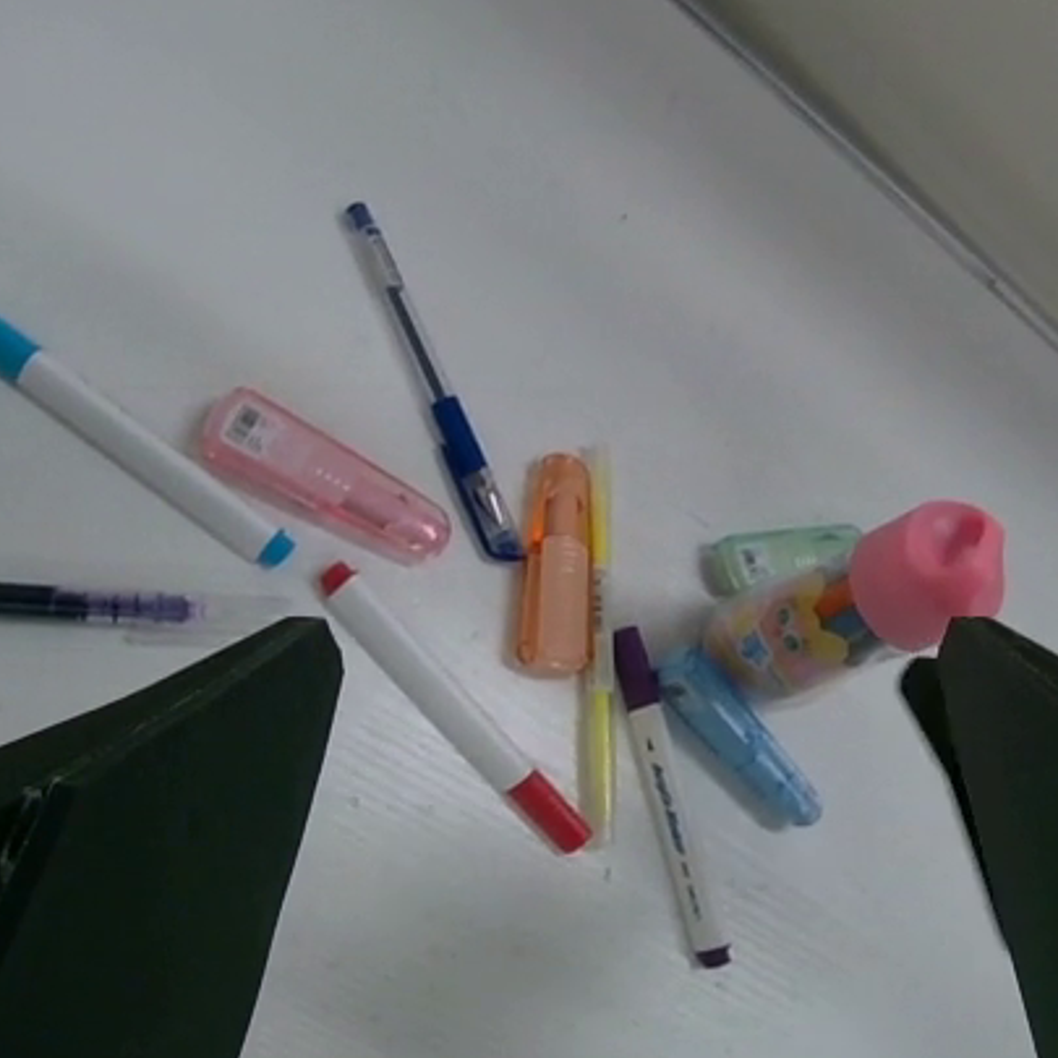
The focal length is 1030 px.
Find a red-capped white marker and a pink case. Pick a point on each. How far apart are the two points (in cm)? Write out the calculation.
Red-capped white marker: at (440, 696), depth ≈ 32.9 cm
Pink case: at (259, 445), depth ≈ 32.0 cm
Difference in the image plane ≈ 9.7 cm
Depth difference = 32.9 − 32.0 = 0.9 cm
Total distance = √(difference in the image plane² + depth difference²) = √(9.7² + 0.9²) = 9.7 cm
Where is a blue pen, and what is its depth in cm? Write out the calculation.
Location: (463, 453)
Edge pixels: (351, 204), (508, 560)
Size in pixels = √((508 − 351)² + (560 − 204)²) = 389 px
Physical size ≈ 14.7 cm
Distance from the camera = focal length × physical size ÷ size in pixels = 1030 × 14.7 ÷ 389 = 38.9 cm
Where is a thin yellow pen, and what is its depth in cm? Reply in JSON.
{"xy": [596, 761], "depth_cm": 35.2}
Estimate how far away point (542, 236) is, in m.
0.432
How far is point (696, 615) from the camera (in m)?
0.405
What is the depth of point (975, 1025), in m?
0.407
